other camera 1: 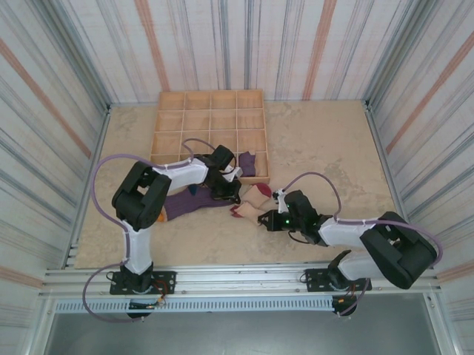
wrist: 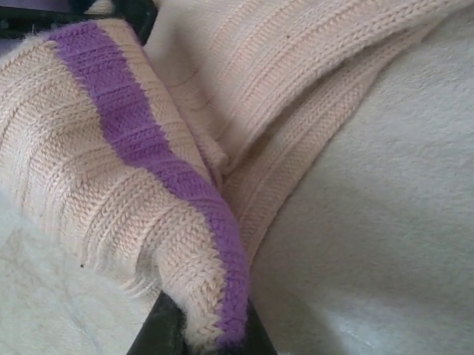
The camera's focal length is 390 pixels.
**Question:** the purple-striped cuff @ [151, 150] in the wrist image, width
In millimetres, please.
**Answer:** ~38 mm

